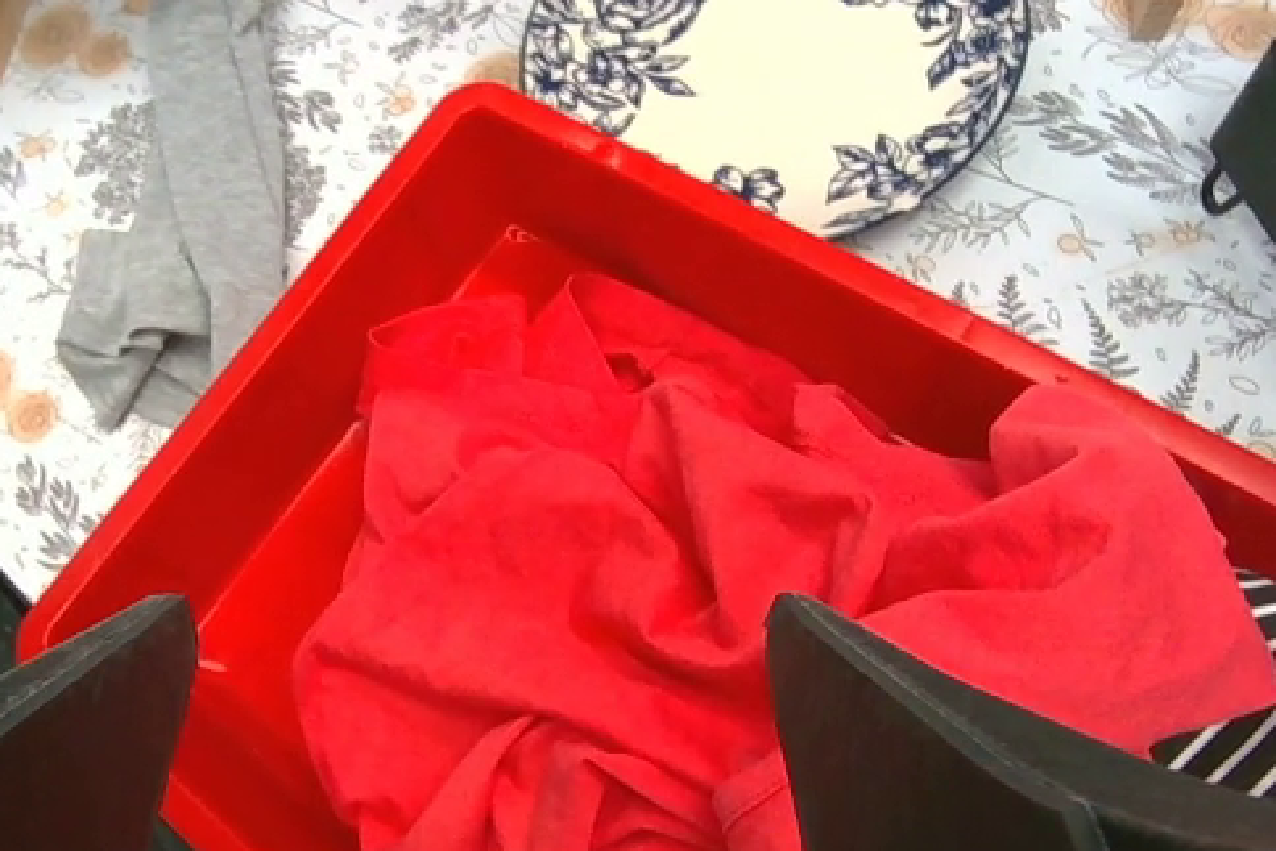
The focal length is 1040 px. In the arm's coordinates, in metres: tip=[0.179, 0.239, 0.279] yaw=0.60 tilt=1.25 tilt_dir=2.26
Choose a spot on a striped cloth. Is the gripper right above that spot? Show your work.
Striped cloth: at (1261, 752)
Spot straight below the gripper: (625, 753)
Error right in the image ~ 0.162 m
Error up in the image ~ -0.004 m
Image right, in the arm's axes = (cos(yaw), sin(yaw)) = (cos(0.60), sin(0.60)) = (0.825, 0.565)
Image up, in the arm's axes = (-sin(yaw), cos(yaw)) = (-0.565, 0.825)
Move = error right * image right + error up * image up = 0.162 * (0.825, 0.565) + (-0.004) * (-0.565, 0.825) = (0.136, 0.088) m
New position = tip + move = (0.179, 0.239) + (0.136, 0.088) = (0.315, 0.327) m
Distance to move = sqrt(0.136**2 + 0.088**2) = 0.162 m
Lined up (within 0.02 m)? 0.162 >= 0.02, so no
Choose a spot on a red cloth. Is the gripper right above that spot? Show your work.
Red cloth: at (599, 486)
Spot straight below the gripper: (625, 753)
Error right in the image ~ -0.008 m
Error up in the image ~ 0.090 m
Image right, in the arm's axes = (cos(yaw), sin(yaw)) = (cos(0.60), sin(0.60)) = (0.825, 0.565)
Image up, in the arm's axes = (-sin(yaw), cos(yaw)) = (-0.565, 0.825)
Move = error right * image right + error up * image up = -0.008 * (0.825, 0.565) + 0.090 * (-0.565, 0.825) = (-0.057, 0.070) m
New position = tip + move = (0.179, 0.239) + (-0.057, 0.070) = (0.122, 0.309) m
Distance to move = sqrt((-0.057)**2 + 0.070**2) = 0.090 m
Lined up (within 0.02 m)? 0.090 >= 0.02, so no
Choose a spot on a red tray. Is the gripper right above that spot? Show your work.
Red tray: at (504, 196)
Spot straight below the gripper: (625, 753)
Error right in the image ~ -0.050 m
Error up in the image ~ 0.244 m
Image right, in the arm's axes = (cos(yaw), sin(yaw)) = (cos(0.60), sin(0.60)) = (0.825, 0.565)
Image up, in the arm's axes = (-sin(yaw), cos(yaw)) = (-0.565, 0.825)
Move = error right * image right + error up * image up = -0.050 * (0.825, 0.565) + 0.244 * (-0.565, 0.825) = (-0.179, 0.173) m
New position = tip + move = (0.179, 0.239) + (-0.179, 0.173) = (0.000, 0.412) m
Distance to move = sqrt((-0.179)**2 + 0.173**2) = 0.249 m
Lined up (within 0.02 m)? 0.249 >= 0.02, so no
